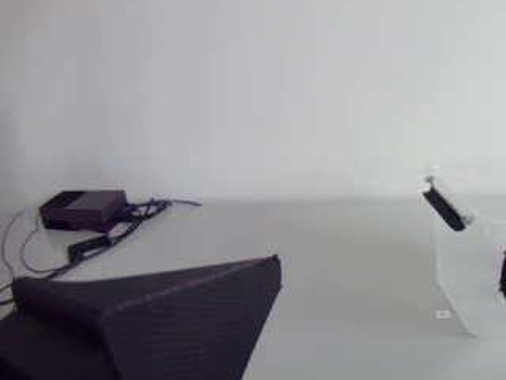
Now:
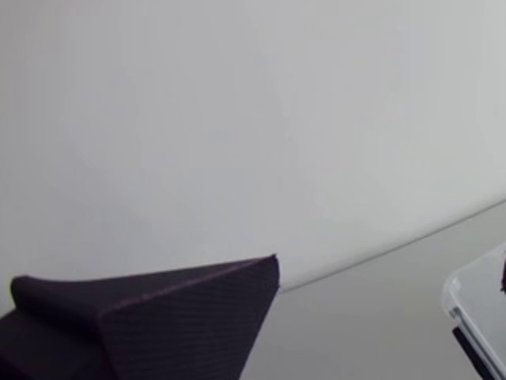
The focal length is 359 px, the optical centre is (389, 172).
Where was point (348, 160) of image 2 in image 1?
[372, 113]
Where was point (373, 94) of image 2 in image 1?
[408, 72]
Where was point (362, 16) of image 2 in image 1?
[421, 18]
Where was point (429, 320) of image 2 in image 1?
[391, 243]
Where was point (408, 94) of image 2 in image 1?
[431, 82]
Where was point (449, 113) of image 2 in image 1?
[455, 108]
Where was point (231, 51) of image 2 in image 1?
[328, 2]
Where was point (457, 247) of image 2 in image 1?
[428, 212]
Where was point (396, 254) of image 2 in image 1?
[377, 204]
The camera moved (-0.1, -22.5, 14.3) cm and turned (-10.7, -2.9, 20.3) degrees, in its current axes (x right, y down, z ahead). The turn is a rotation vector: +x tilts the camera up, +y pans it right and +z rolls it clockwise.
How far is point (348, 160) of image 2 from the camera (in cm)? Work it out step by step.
Match in image 1: (372, 113)
Lens distortion: small
Without the rotation = (372, 113) rotated by (10.7, 2.9, -20.3) degrees = (357, 50)
Parallax in y = 50 - 160 = -110 px
Pixels from centre = 50 - 172 = -122 px
Depth = (focal length * move down - pixels from centre * move ahead) / parallax = (359 * (-22.5) - (-122) * 14.3) / (-110) = (-8077.5 - (-1744.6)) / (-110) = -6332.9 / (-110) = 57.6 cm
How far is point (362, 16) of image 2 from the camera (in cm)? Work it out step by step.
Match in image 1: (421, 18)
Lens distortion: too large to triangulate
Estimated depth ~ 47.2 cm
